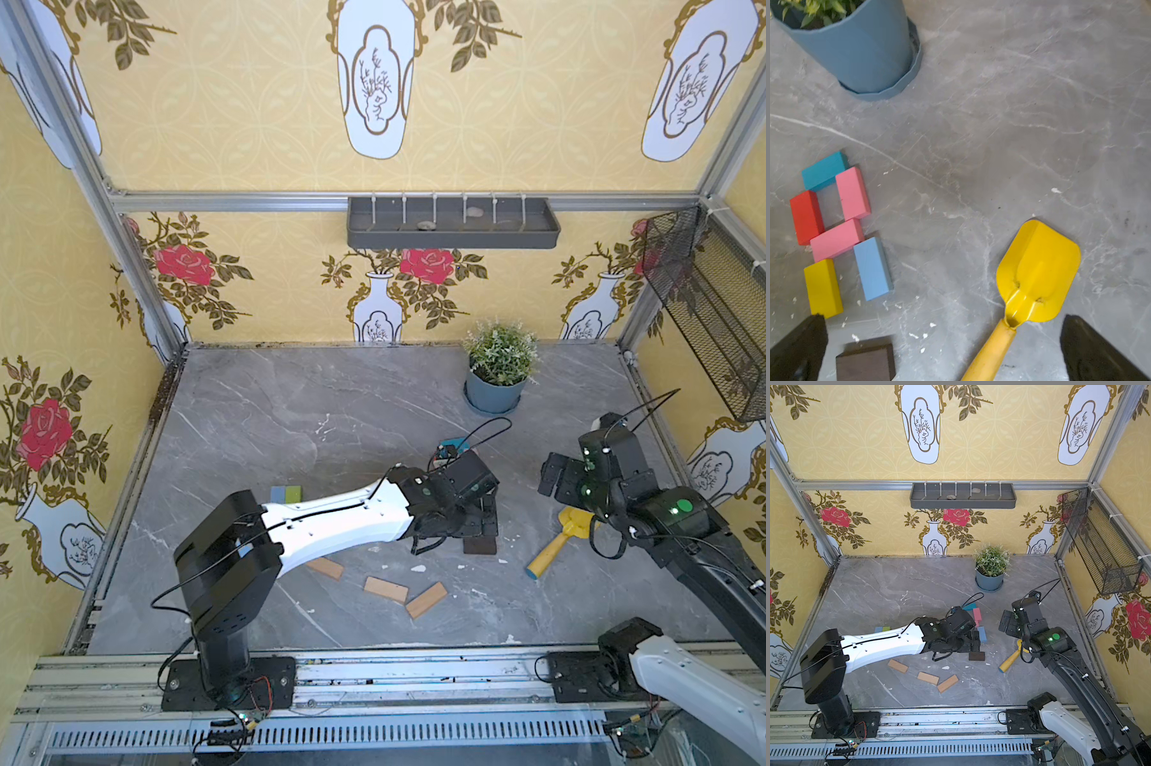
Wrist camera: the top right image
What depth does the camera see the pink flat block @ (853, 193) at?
31.1 cm

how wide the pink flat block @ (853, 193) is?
3.5 cm

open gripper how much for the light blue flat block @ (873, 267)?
3.4 cm

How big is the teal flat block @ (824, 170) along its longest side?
6.5 cm

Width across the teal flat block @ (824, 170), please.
3.4 cm

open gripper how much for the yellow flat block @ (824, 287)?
3.6 cm

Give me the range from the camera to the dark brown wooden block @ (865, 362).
25.9 cm

